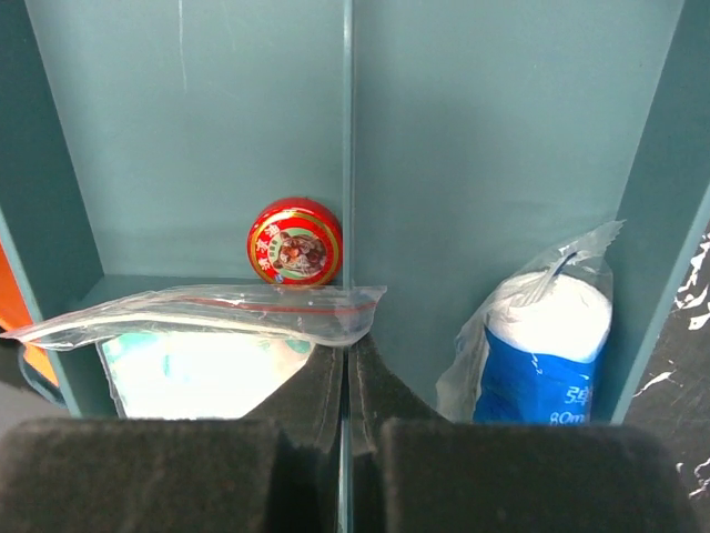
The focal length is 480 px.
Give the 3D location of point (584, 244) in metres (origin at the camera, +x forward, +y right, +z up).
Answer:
(0.131, 0.062, 0.006)

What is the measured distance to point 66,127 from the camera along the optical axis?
0.123m

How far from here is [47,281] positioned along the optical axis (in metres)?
0.122

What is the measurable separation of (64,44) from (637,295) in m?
0.154

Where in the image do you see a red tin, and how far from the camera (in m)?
[295,240], 0.123 m

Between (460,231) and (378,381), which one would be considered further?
(460,231)

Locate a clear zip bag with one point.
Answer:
[204,312]

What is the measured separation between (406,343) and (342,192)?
0.165 ft

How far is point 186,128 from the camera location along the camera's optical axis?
12.5cm

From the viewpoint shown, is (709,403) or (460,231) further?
(709,403)

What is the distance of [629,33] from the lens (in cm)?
11.2

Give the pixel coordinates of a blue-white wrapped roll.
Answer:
(547, 345)

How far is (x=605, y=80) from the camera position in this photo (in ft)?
0.383

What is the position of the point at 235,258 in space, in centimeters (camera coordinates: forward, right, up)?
(13.8, -3.4, 0.2)

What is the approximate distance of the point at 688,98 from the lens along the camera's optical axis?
0.107m

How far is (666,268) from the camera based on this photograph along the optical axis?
11.1 cm

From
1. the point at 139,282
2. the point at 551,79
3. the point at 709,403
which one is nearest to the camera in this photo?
the point at 551,79

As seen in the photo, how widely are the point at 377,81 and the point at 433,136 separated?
1.9 centimetres

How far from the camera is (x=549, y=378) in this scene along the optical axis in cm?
12.3

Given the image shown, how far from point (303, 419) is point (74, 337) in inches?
2.94
